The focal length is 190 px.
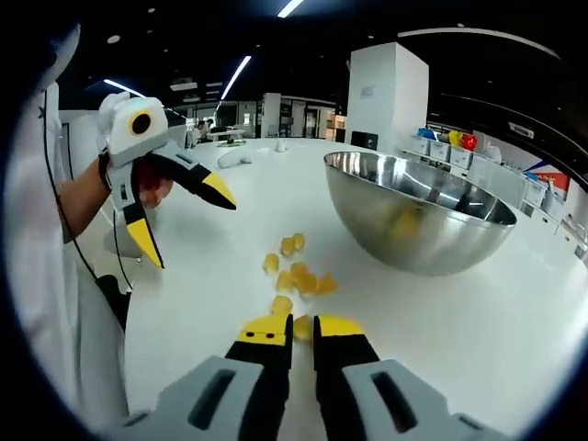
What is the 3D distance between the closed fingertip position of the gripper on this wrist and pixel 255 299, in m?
0.047

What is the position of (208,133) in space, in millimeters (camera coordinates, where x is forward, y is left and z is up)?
(4525, 2611, 2419)

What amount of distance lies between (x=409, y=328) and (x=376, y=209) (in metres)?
0.093

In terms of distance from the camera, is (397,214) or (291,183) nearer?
(397,214)

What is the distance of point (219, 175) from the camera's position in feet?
1.448

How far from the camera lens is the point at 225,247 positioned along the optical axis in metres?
0.189

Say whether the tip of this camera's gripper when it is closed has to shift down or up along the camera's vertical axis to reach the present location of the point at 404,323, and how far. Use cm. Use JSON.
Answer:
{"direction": "down", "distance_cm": 2.2}

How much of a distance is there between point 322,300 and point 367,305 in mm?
36

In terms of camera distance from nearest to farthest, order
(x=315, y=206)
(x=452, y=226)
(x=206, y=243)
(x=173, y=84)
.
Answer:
1. (x=452, y=226)
2. (x=206, y=243)
3. (x=315, y=206)
4. (x=173, y=84)

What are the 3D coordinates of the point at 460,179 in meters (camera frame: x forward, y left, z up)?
(0.170, -0.188, 0.049)

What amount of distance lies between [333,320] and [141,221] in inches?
6.74

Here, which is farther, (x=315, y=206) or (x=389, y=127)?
(x=389, y=127)

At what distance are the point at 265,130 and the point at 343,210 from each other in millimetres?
6153

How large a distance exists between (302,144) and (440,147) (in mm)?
1853

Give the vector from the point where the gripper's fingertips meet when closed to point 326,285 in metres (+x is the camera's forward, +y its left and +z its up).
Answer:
(0.026, -0.009, 0.002)

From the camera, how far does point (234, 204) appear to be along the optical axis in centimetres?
19.6

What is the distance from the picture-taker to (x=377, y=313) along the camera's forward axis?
4.98 inches

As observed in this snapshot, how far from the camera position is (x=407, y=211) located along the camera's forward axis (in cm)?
9.3

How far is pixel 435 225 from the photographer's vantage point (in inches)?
3.41

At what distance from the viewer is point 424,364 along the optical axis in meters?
0.082

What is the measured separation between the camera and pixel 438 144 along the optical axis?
181.6 centimetres

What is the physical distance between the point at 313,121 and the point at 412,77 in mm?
3849

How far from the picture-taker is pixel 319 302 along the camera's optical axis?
0.448 feet

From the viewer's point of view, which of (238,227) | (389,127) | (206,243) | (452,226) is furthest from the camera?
(389,127)

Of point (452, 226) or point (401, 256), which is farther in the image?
point (401, 256)

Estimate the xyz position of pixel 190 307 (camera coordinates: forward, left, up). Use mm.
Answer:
(118, 84, -65)

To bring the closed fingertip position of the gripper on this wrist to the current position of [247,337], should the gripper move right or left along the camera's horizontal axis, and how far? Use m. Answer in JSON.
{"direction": "left", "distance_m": 0.036}
